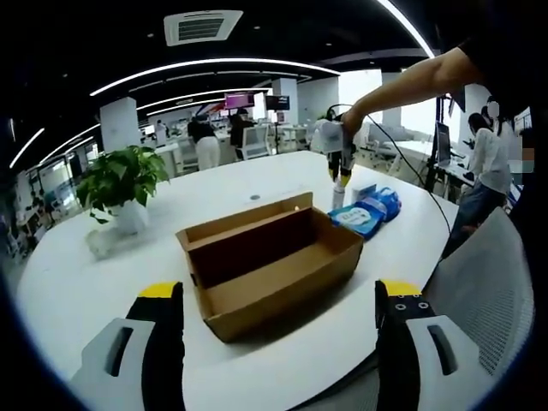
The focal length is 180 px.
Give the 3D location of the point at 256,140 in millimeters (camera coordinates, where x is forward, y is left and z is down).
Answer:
(2811, 394, -1029)

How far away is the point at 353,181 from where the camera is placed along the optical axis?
77.8 centimetres

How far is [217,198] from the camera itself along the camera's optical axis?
690 millimetres

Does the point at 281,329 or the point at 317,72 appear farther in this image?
the point at 317,72

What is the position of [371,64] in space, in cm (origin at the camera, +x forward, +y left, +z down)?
(363.4, -266.7, -410.5)

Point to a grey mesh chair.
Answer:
(488, 291)

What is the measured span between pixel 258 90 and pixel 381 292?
7.870m

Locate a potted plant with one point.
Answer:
[124, 184]

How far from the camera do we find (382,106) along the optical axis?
30.2 cm

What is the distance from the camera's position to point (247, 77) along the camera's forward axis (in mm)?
5411

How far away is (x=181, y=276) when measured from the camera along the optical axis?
0.339 metres

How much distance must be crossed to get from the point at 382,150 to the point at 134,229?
4.184 m

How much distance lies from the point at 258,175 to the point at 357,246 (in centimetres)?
71.0

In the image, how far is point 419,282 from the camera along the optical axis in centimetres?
27.4

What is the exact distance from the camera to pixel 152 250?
412 millimetres

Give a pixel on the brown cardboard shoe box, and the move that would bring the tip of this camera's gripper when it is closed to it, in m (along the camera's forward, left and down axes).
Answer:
(265, 265), offset (0.248, 0.029, 0.082)

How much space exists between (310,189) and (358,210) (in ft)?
0.854

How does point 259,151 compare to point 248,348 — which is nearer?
point 248,348

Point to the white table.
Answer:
[103, 282]

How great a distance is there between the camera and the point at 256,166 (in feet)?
3.457

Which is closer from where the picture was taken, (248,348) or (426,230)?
(248,348)
